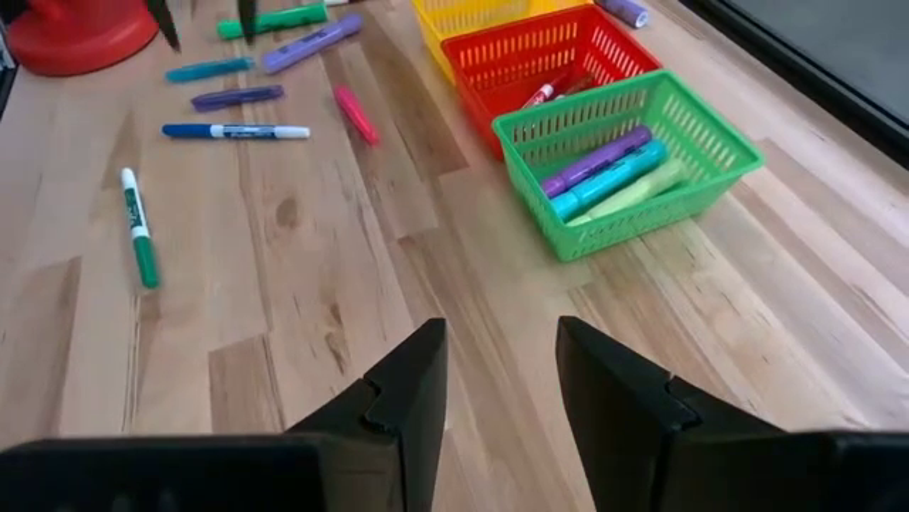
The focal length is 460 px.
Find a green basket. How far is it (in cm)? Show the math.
Location: (554, 132)
Edge pixels: (606, 86), (658, 227)
Apparent span = √((658 - 606)² + (227 - 86)²) = 150 px
Physical span ≈ 11.5 cm
Depth = focal length × physical span / apparent span = 460 × 11.5 / 150 = 35.3 cm
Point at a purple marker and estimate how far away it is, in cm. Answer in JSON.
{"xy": [604, 157], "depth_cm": 35.8}
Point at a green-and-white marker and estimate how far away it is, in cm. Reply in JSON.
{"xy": [144, 248], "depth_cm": 34.1}
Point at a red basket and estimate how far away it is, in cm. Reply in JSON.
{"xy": [509, 57], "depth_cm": 42.0}
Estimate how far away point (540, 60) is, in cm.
43.4
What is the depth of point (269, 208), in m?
0.369
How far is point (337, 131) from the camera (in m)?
0.419
